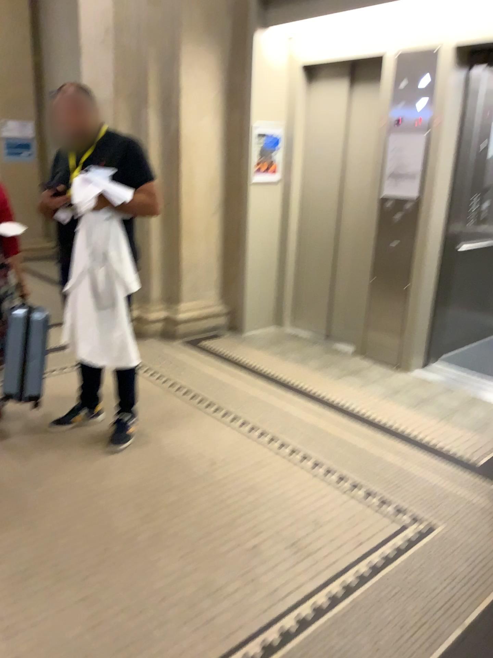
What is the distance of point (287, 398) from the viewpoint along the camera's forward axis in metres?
3.61

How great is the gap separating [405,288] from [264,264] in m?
1.33

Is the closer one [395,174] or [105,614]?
[105,614]

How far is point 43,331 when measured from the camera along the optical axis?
2939 mm

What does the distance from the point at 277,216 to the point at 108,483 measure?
2.85 m

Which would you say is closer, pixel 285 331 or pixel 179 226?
pixel 179 226

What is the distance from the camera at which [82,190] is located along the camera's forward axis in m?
2.50

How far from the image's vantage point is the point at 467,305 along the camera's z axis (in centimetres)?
434

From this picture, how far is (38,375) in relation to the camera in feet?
9.59

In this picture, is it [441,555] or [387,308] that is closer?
[441,555]

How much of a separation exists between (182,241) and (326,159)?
1347 mm

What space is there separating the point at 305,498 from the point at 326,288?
8.12 feet

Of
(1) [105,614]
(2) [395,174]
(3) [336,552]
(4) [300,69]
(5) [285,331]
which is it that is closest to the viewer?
(1) [105,614]

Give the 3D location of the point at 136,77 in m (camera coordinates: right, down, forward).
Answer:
(-0.85, -1.90, 4.17)

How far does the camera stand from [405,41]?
363cm

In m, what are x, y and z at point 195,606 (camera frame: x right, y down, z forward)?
(-0.18, 0.96, 1.89)

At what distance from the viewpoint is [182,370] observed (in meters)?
4.03

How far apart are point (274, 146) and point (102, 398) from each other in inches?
96.9

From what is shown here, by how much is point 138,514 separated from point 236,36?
3.62 m

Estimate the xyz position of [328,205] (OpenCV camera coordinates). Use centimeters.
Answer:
(67, -100, 452)

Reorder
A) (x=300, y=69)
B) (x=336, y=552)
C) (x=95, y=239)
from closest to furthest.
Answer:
(x=336, y=552) < (x=95, y=239) < (x=300, y=69)

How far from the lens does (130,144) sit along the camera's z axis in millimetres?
2623

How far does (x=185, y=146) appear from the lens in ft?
14.1
